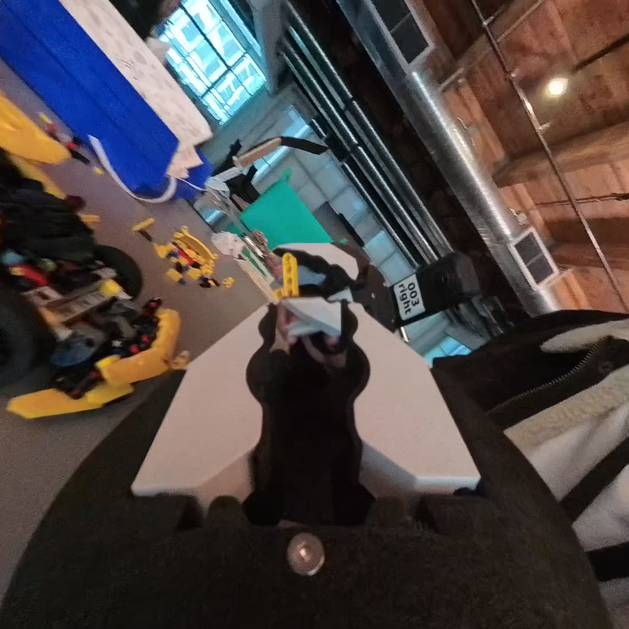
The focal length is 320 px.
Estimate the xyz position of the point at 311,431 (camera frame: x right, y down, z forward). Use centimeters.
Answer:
(-0.4, 13.3, 34.9)

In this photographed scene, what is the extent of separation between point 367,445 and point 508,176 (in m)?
4.481

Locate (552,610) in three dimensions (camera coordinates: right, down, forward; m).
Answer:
(0.035, 0.044, 0.044)

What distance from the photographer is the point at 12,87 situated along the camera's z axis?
0.376 meters

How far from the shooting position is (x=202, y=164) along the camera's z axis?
0.634 metres

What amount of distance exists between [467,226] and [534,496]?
5.676 metres

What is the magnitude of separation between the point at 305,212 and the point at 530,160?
3.326 metres

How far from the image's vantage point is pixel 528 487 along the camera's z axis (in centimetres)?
6.1

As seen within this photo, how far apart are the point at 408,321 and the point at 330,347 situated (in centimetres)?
8.5

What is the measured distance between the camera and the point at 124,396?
6.74 inches

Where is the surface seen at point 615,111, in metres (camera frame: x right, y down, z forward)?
(2.441, -1.638, 2.691)

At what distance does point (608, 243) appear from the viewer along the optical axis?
3605 mm

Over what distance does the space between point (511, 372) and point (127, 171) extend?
549 millimetres

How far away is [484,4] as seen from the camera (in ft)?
9.863

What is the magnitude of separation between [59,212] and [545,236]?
534.8cm

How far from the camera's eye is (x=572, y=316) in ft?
1.222

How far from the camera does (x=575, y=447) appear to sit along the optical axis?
0.248 m

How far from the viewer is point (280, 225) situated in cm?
143.4
